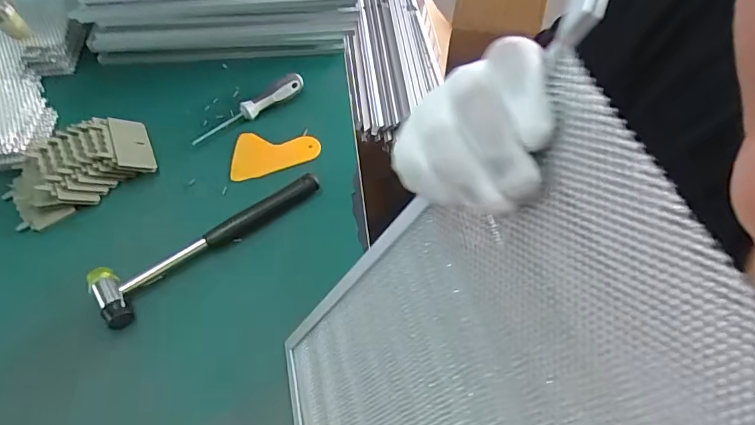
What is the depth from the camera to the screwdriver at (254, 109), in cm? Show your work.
Edges: (192, 144), (302, 78)
Physical size across the view ~ 16.1 cm
Size in the image = sqrt((302 - 192)**2 + (144 - 78)**2) = 128 px
Focal length ~ 470 px
Depth = focal length * physical size / size in the image = 470 * 16.1 / 128 = 59.1 cm
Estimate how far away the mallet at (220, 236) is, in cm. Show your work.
Edges: (93, 296), (319, 187)
Physical size across the view ~ 26.3 cm
Size in the image = sqrt((319 - 93)**2 + (296 - 187)**2) = 251 px
Depth = focal length * physical size / size in the image = 470 * 26.3 / 251 = 49.2 cm
